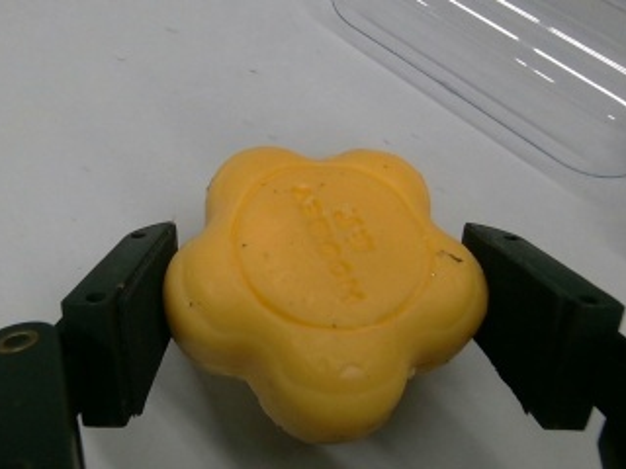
the spot at pixel (308,260) z-depth ... 0.071 meters
measured depth of the spot at pixel (268,309) ... 0.067 meters
depth at the spot at pixel (398,268) ... 0.073 meters
